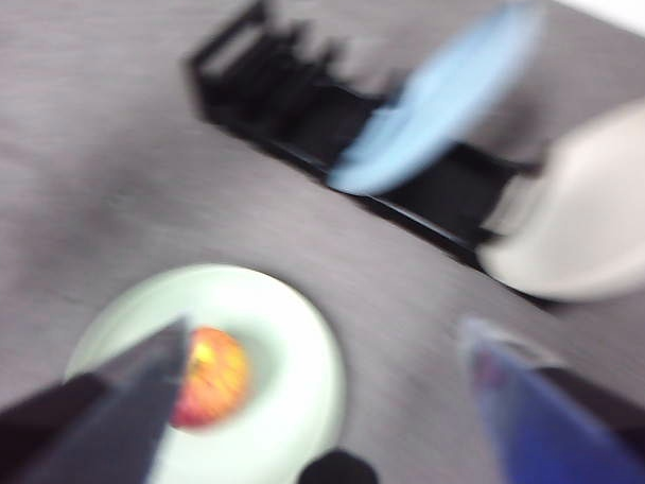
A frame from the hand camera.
Depth estimate for the spot at column 562, row 391, please. I need it in centimetres. No need to be exact. Answer in a sentence. -> The spot at column 562, row 391 sits about 9 cm away.
Could you work out the distance between the spot at column 224, row 437 and the spot at column 394, row 244 (centimetres)? No need to be exact. Tell me briefly. -> 22 cm
How far does the spot at column 605, row 323 lie from the point of view of this shot (centimetres)? No need to be exact. Tell me briefly. -> Maybe 42 cm.
